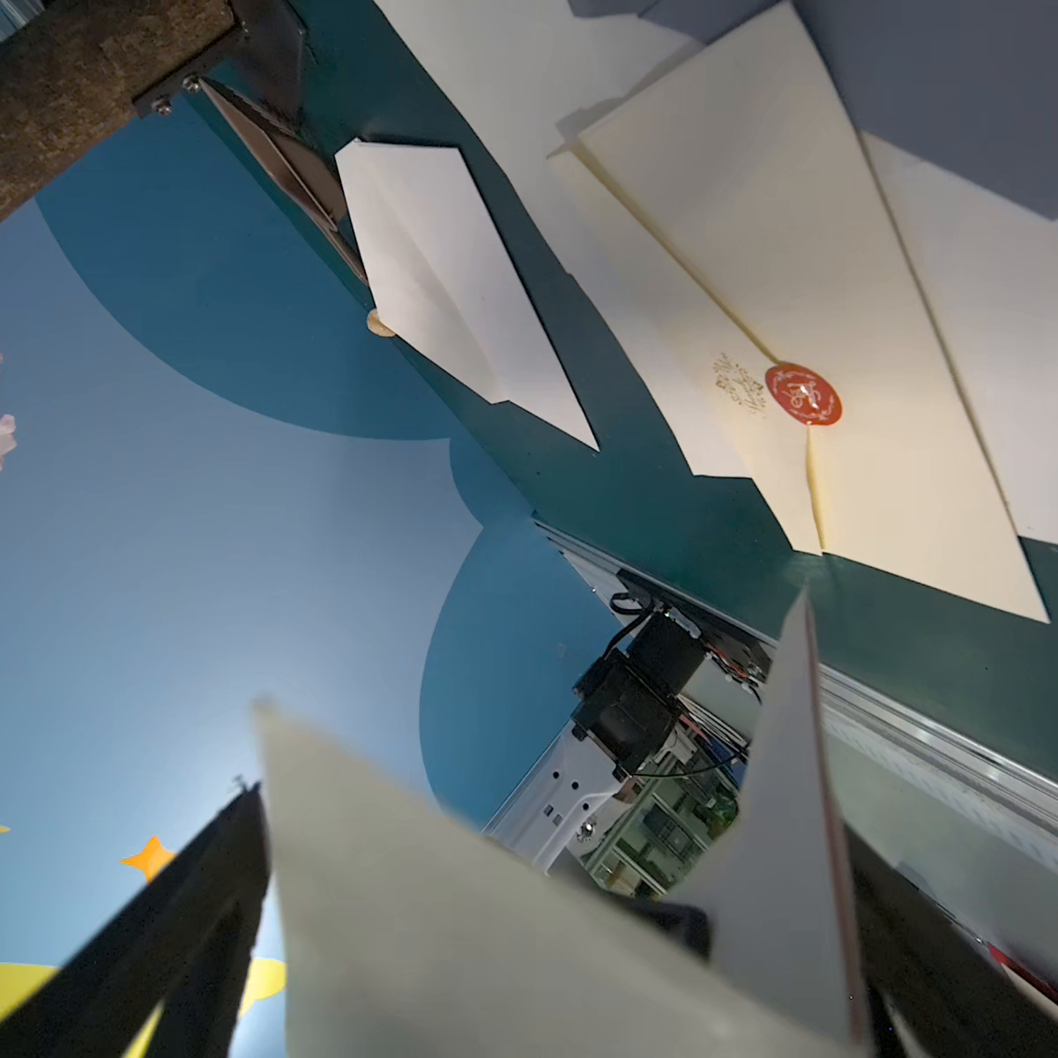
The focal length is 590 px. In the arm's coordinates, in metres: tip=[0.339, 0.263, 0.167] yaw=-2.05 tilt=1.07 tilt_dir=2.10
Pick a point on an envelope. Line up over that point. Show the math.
Envelope: at (852, 301)
Where the gripper would land: (1041, 193)
Gap right in the image ≈ -0.014 m
Gap up in the image ≈ -0.053 m
Image right, in the arm's axes = (cos(yaw), sin(yaw)) = (cos(-2.05), sin(-2.05)) = (-0.461, -0.887)
Image up, in the arm's axes = (-sin(yaw), cos(yaw)) = (0.887, -0.461)
Move = gap right * image right + gap up * image up = -0.014 * (-0.461, -0.887) + (-0.053) * (0.887, -0.461) = (-0.041, 0.037) m
Goal = tip + move = (0.339, 0.263) + (-0.041, 0.037) = (0.298, 0.300) m
Distance to move = sqrt((-0.041)^2 + 0.037^2) = 0.055 m
Lined up to begin with (within 0.02 m)? 0.055 >= 0.02, so no
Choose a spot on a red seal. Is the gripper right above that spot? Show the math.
Red seal: at (803, 392)
Where the gripper would land: (1041, 193)
Gap right in the image ≈ -0.004 m
Gap up in the image ≈ -0.100 m
Image right, in the arm's axes = (cos(yaw), sin(yaw)) = (cos(-2.05), sin(-2.05)) = (-0.461, -0.887)
Image up, in the arm's axes = (-sin(yaw), cos(yaw)) = (0.887, -0.461)
Move = gap right * image right + gap up * image up = -0.004 * (-0.461, -0.887) + (-0.100) * (0.887, -0.461) = (-0.087, 0.050) m
Goal = tip + move = (0.339, 0.263) + (-0.087, 0.050) = (0.252, 0.313) m
Distance to move = sqrt((-0.087)^2 + 0.050^2) = 0.100 m
Lined up (within 0.02 m)? 0.100 >= 0.02, so no
